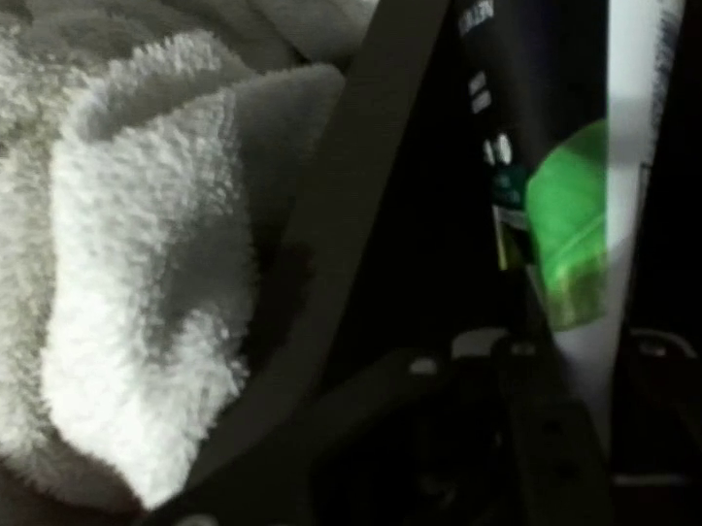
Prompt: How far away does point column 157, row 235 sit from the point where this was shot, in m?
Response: 0.148 m

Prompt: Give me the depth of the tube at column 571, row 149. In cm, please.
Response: 13.2 cm

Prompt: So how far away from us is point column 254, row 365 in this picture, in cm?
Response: 14.9 cm

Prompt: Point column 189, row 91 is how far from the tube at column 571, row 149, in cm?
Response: 9.4 cm

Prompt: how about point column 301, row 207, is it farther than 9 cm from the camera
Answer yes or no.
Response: yes

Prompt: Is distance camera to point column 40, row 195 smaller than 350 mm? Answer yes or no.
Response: yes

